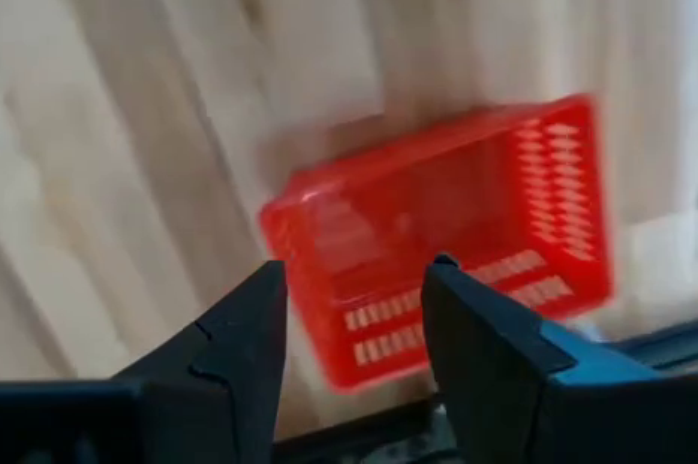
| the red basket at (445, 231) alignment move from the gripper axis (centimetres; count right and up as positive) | (+6.8, -6.3) |
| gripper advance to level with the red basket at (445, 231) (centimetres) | 16.3 |
